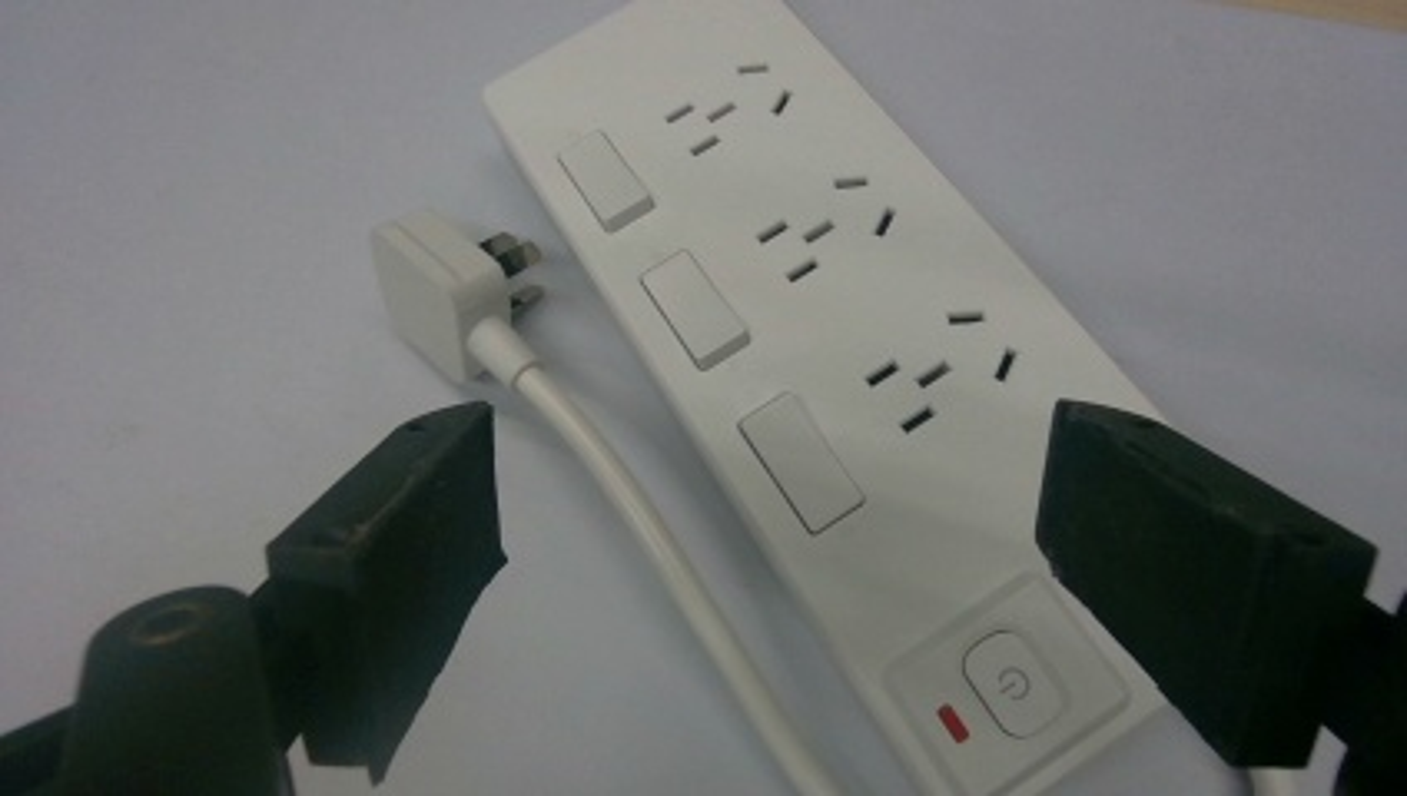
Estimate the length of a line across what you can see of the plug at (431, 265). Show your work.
Physical span ≈ 3.8 cm
Edges: (380, 226), (506, 323)
Span in the image = sqrt((506 - 380)^2 + (323 - 226)^2) = 159 px
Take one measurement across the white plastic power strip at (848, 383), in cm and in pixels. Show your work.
Physical span ≈ 8.5 cm
Edges: (713, 472), (1024, 268)
Span in the image = sqrt((1024 - 713)^2 + (472 - 268)^2) = 372 px
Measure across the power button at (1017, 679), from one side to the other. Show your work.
Physical span ≈ 1.3 cm
Edges: (984, 705), (1040, 663)
Span in the image = sqrt((1040 - 984)^2 + (705 - 663)^2) = 70 px
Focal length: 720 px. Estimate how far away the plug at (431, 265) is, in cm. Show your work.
Distance from the camera = focal length * physical span / span in the image = 720 * 3.8 / 159 = 17.2 cm
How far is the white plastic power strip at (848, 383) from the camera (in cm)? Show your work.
Distance from the camera = focal length * physical span / span in the image = 720 * 8.5 / 372 = 16.5 cm
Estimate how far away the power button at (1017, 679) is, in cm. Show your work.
Distance from the camera = focal length * physical span / span in the image = 720 * 1.3 / 70 = 13.4 cm
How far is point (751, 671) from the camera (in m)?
0.148
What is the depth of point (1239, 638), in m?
0.066
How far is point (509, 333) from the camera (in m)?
0.175
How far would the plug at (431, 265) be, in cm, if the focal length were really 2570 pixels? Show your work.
Distance from the camera = focal length * physical span / span in the image = 2570 * 3.8 / 159 = 61.4 cm
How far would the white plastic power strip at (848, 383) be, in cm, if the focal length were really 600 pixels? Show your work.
Distance from the camera = focal length * physical span / span in the image = 600 * 8.5 / 372 = 13.7 cm
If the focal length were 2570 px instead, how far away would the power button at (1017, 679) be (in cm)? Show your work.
Distance from the camera = focal length * physical span / span in the image = 2570 * 1.3 / 70 = 47.7 cm
